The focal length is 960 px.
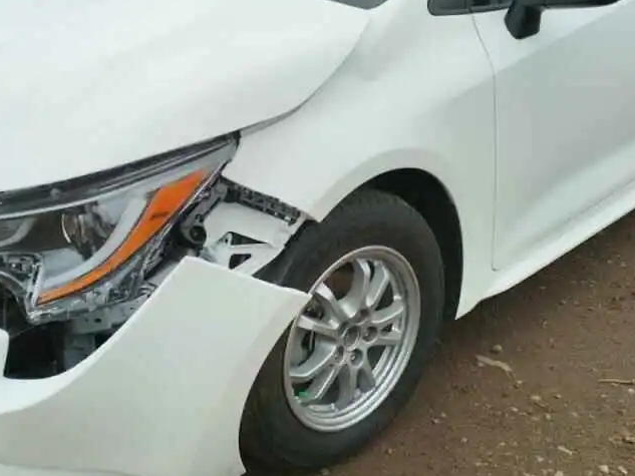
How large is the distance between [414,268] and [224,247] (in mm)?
672

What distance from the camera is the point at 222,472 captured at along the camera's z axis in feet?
7.28

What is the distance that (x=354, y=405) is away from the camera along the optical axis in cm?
262

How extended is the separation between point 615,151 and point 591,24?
517mm

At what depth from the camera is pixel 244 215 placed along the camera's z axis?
6.89 ft

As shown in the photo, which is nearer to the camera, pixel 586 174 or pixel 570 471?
pixel 570 471

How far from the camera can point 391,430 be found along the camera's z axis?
9.27 ft

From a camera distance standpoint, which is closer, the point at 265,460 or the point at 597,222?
the point at 265,460

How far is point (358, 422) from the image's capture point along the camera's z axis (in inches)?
103

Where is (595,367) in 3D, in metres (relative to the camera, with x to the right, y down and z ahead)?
(0.87, 0.40, 3.18)

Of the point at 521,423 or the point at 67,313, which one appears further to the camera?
the point at 521,423

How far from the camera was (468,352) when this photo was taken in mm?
3233

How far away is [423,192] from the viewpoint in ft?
8.49

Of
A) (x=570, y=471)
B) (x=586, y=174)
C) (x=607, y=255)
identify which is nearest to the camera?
(x=570, y=471)

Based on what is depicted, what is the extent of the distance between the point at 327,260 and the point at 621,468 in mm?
1076

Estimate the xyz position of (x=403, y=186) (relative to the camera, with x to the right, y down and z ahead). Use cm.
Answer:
(22, -14, 253)

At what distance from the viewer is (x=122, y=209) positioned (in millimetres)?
1973

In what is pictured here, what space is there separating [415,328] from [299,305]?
2.04ft

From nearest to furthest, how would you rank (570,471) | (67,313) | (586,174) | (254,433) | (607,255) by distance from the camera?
(67,313)
(254,433)
(570,471)
(586,174)
(607,255)

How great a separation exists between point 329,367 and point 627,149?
1.53 metres

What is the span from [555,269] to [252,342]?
6.54 feet

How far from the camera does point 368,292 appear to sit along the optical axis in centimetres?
251

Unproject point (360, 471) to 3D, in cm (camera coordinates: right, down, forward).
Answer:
(11, 62, 266)
